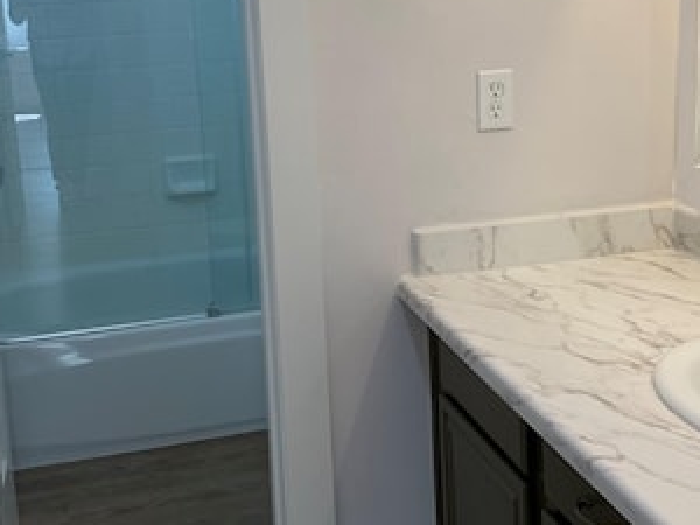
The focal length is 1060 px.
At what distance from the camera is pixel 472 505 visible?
6.33ft

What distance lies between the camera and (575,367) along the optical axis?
5.21ft

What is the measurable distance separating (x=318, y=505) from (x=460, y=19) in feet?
3.29

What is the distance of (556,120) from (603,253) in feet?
0.94

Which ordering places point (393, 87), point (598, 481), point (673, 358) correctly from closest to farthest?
point (598, 481) → point (673, 358) → point (393, 87)

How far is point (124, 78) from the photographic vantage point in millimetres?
3520

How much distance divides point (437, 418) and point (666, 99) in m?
0.79

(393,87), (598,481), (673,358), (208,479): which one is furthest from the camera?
(208,479)

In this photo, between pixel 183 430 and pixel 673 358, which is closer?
pixel 673 358

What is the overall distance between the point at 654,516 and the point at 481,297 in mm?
808

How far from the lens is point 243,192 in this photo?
3655 mm

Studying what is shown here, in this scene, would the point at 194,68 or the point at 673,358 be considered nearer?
the point at 673,358

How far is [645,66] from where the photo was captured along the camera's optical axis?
2105 millimetres

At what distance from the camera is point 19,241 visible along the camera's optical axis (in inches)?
139

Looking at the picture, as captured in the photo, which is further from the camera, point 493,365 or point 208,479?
point 208,479

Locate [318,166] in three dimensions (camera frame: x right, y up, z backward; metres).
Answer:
(-0.06, 0.18, -1.98)

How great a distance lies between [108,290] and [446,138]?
1890 millimetres

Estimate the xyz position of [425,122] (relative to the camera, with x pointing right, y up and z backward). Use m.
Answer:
(0.14, 0.27, -2.02)

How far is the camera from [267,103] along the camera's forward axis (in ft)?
6.29

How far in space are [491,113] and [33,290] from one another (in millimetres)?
2021

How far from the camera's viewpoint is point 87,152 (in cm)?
356

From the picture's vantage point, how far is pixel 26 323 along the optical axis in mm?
3458

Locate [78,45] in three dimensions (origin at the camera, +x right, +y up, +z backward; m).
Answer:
(-0.90, 0.72, -3.46)
